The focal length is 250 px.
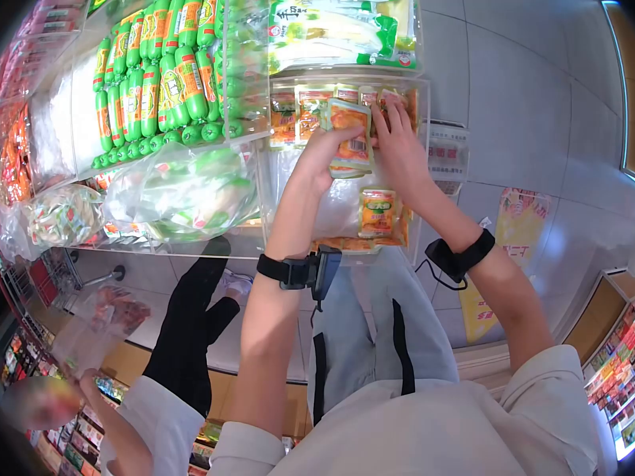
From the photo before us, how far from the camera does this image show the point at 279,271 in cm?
27.2

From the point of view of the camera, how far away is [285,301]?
270 mm

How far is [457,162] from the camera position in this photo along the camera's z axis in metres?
0.86

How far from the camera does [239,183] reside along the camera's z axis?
13.00 inches

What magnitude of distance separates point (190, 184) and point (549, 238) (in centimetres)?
196.4

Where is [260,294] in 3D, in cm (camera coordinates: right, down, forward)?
(-6.5, 6.5, 27.1)

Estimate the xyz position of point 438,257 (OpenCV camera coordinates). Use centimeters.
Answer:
(16.6, 2.7, 30.4)

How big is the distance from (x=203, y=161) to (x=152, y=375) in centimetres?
67.3

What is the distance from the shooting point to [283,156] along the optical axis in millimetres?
397

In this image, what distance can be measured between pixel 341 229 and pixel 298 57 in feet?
1.01

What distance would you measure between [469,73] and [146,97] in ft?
3.95

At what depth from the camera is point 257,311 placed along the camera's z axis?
0.27 metres

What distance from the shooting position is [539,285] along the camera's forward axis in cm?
127.3

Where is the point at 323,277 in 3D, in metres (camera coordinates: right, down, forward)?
(0.008, 0.051, 0.310)

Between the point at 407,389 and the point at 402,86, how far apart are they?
0.50m

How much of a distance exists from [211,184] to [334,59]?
0.24 meters

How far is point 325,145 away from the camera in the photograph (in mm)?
283

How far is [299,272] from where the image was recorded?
10.84 inches
